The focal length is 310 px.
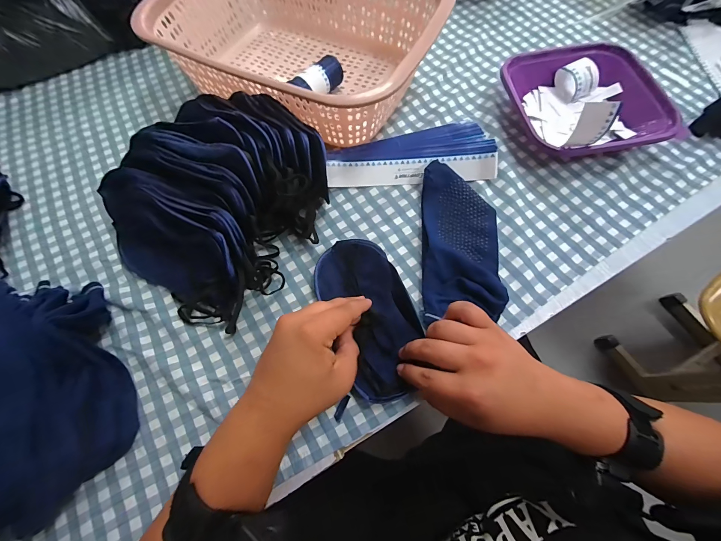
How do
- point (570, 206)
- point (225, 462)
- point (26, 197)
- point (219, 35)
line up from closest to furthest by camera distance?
point (225, 462) → point (570, 206) → point (26, 197) → point (219, 35)

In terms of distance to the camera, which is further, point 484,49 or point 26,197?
point 484,49

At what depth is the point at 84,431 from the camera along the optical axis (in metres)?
0.282

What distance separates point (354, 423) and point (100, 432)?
0.238 meters

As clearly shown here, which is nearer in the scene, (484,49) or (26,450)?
(26,450)

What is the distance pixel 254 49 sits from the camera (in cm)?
52.0

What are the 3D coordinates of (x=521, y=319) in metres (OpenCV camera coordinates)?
(0.172, 0.052, 0.328)

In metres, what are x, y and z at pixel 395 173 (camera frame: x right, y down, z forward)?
(0.046, -0.128, 0.402)

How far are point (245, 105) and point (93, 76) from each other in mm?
380

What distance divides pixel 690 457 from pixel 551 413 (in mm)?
157

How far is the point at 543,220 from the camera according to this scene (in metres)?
0.372

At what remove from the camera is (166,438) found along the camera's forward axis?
0.994ft

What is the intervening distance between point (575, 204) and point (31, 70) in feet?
2.814

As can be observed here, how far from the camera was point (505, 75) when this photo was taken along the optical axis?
41.9 cm

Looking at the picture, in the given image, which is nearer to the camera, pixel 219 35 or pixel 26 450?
pixel 26 450

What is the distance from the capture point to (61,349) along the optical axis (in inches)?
11.45

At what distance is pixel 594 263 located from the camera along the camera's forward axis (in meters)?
0.349

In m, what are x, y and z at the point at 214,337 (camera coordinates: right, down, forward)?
(-0.160, 0.073, 0.337)

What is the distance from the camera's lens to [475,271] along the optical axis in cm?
32.5

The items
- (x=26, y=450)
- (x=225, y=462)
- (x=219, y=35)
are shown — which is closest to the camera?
(x=225, y=462)

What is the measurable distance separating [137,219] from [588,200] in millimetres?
543

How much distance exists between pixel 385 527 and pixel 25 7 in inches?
37.32

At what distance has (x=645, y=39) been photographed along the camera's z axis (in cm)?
49.2
